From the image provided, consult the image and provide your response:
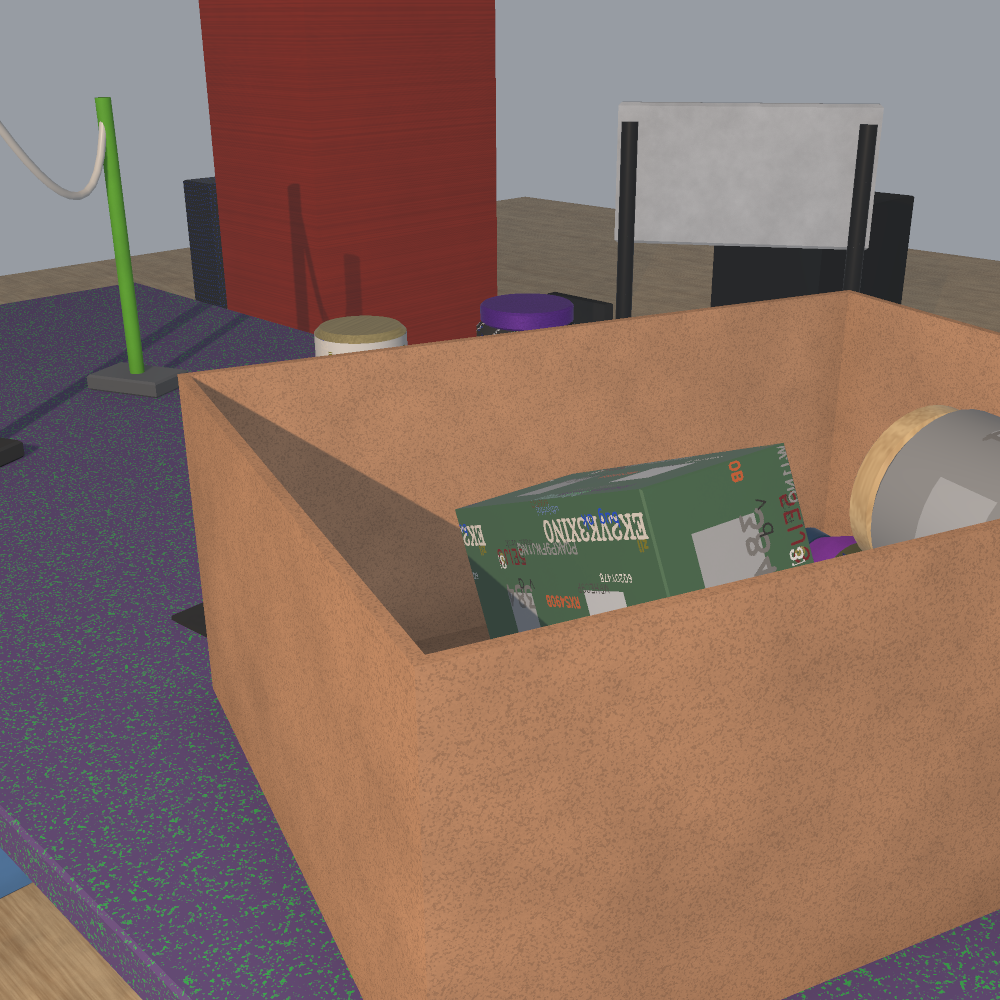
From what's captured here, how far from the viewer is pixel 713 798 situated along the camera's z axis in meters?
0.372

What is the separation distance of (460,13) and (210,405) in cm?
153.3

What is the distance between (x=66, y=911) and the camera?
19.72 inches

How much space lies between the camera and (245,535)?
47.5 cm

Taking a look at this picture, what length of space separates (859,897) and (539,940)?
0.433 ft

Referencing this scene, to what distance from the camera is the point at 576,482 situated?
0.521m

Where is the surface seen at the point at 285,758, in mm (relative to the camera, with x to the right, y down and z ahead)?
(-86, 104, 478)

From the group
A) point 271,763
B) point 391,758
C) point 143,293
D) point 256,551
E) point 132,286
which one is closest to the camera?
point 391,758

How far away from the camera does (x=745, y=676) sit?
0.359 metres

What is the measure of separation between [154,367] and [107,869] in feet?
2.383

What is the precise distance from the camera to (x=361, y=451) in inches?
23.86

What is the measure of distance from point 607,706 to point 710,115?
69.44 inches

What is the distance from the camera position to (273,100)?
177.2cm

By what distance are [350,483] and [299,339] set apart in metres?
0.721

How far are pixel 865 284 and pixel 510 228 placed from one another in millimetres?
3074

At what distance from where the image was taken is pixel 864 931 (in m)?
0.431

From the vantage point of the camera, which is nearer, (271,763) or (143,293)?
(271,763)

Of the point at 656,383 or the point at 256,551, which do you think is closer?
the point at 256,551

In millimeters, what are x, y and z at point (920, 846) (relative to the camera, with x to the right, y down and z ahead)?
(151, 125, 428)

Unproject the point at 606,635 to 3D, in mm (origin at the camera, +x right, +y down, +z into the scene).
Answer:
(30, 38, 330)

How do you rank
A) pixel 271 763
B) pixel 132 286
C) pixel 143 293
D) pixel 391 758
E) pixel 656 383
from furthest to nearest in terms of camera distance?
pixel 143 293, pixel 132 286, pixel 656 383, pixel 271 763, pixel 391 758

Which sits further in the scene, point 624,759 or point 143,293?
point 143,293

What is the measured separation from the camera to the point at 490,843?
338 mm
